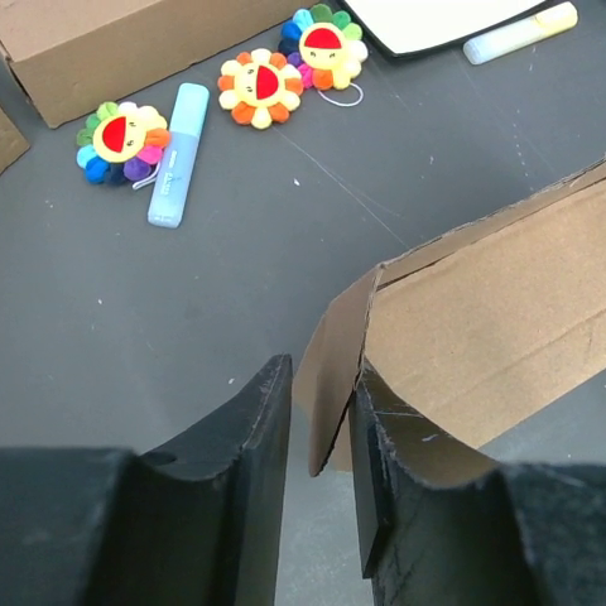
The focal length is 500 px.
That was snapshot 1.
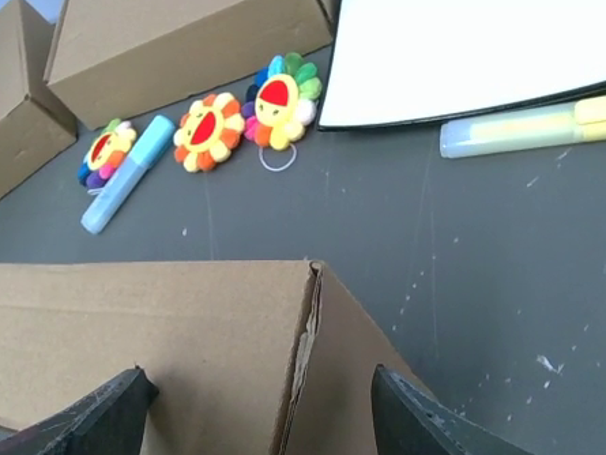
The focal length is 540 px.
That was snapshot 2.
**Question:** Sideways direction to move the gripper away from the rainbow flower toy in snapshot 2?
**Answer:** right

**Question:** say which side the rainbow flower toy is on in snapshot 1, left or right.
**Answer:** left

